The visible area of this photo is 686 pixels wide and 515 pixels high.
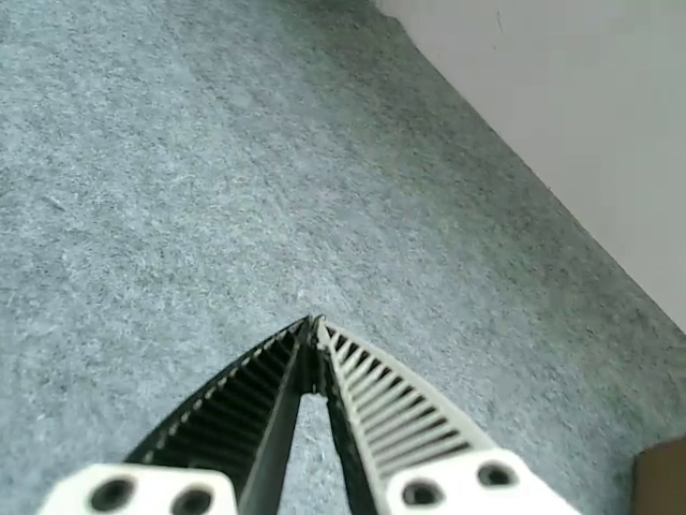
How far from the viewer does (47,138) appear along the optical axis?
246 mm

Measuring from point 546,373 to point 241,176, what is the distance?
0.740 ft

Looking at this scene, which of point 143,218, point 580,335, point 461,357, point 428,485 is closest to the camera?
point 428,485

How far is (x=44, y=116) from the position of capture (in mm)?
254

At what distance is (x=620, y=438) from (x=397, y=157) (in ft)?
0.809

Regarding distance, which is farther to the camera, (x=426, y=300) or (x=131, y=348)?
(x=426, y=300)

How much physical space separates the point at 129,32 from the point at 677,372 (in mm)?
477

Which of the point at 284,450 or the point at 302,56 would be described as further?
the point at 302,56

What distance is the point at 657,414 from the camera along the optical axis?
13.09 inches

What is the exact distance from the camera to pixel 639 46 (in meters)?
0.394

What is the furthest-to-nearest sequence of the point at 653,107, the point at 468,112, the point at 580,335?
the point at 468,112 > the point at 653,107 > the point at 580,335

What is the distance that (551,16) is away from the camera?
0.437 metres

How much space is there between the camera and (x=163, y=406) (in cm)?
19.1

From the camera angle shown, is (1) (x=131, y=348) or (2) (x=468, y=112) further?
(2) (x=468, y=112)

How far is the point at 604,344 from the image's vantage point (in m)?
0.355

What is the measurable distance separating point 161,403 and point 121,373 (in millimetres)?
20

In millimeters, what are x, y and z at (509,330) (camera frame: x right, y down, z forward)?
(109, 47, 315)

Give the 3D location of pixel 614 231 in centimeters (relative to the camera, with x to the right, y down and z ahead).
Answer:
(24.9, -2.5, 44.3)

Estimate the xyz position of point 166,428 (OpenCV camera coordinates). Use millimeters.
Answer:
(-32, 31, 88)

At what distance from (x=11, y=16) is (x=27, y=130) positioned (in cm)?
10.3

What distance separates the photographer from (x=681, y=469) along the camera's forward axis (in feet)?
0.838

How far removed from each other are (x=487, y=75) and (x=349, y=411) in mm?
476

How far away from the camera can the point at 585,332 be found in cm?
35.4
